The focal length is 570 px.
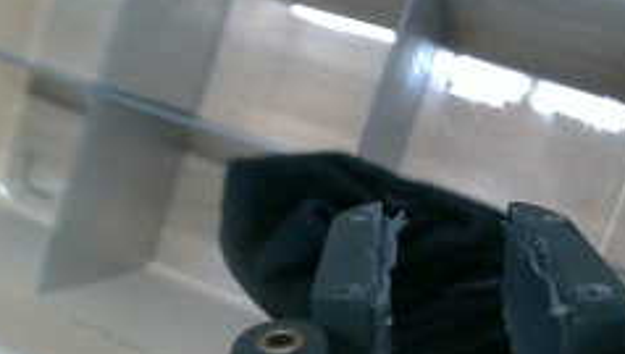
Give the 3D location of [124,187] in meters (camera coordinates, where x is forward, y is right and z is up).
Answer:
(0.188, -0.057, -0.004)

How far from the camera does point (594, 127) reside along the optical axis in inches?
6.47

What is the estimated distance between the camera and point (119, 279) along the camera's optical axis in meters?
0.20

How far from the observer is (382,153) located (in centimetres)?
15.8

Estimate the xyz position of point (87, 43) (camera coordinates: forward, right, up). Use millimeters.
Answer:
(224, -79, 48)

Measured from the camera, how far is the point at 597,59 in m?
0.16

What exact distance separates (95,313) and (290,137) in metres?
0.08

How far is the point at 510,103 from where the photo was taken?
0.17m

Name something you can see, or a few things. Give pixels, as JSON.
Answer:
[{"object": "black cloth", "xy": [279, 221]}]

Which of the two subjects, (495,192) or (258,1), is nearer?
(495,192)

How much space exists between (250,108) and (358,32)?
0.04 m

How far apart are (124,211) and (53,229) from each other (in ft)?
0.09

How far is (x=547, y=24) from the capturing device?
0.15 metres

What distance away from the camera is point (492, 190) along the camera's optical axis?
173mm

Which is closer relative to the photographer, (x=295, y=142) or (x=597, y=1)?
(x=597, y=1)

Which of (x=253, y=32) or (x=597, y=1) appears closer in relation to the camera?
(x=597, y=1)

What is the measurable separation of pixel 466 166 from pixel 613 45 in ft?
0.18

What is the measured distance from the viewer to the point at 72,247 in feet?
0.58
